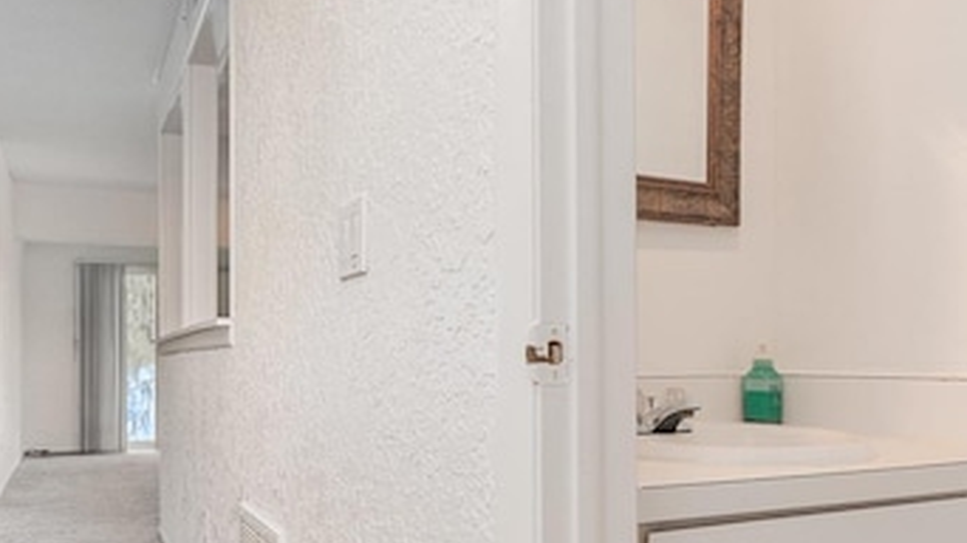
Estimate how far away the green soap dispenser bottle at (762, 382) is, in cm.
186.4
